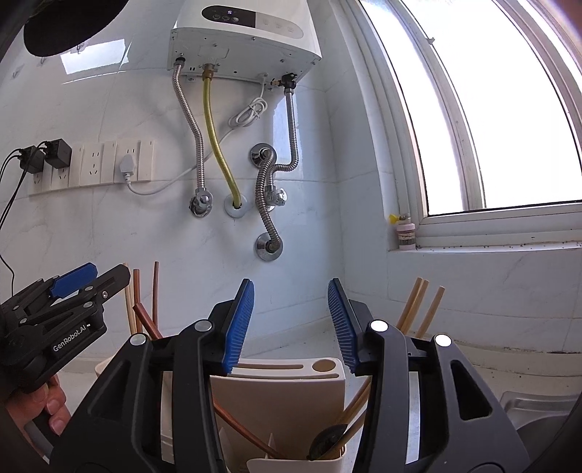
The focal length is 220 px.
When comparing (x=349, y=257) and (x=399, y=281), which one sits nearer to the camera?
(x=399, y=281)

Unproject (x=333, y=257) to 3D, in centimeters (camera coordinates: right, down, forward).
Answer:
(11.5, 7.3, 58.4)

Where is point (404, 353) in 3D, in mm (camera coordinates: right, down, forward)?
(39, 42, 61)

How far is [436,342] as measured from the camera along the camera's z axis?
64mm

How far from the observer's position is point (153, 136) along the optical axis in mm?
377

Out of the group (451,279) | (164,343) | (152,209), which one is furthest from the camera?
(152,209)

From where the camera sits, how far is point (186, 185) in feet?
1.36

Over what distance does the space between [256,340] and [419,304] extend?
0.42 meters

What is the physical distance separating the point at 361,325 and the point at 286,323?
0.47 metres

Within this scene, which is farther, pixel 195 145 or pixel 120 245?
pixel 195 145

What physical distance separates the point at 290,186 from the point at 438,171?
0.37m

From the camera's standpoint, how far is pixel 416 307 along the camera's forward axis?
0.13 m

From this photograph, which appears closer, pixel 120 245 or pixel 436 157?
pixel 120 245

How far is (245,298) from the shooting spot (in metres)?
0.10

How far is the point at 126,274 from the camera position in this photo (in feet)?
0.48

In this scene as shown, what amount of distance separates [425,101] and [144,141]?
661 millimetres

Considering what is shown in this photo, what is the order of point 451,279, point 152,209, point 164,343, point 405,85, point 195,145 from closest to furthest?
point 164,343 → point 451,279 → point 152,209 → point 195,145 → point 405,85

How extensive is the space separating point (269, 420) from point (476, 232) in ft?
1.52

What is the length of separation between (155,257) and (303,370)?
0.36 metres

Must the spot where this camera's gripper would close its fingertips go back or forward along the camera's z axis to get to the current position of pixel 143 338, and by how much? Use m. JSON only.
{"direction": "back", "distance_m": 0.063}

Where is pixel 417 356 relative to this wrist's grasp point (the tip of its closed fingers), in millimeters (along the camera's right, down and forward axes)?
(47, 11, -65)

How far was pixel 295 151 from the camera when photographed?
468 mm

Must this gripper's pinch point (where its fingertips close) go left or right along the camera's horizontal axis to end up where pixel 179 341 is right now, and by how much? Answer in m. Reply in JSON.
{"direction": "left", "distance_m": 0.042}

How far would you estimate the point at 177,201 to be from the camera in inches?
15.97

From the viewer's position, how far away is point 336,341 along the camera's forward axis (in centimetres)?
49.3

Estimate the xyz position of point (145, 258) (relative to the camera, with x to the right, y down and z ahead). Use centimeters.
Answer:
(-28.1, 5.5, 37.0)

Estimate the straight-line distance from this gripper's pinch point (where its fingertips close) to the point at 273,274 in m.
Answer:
0.38
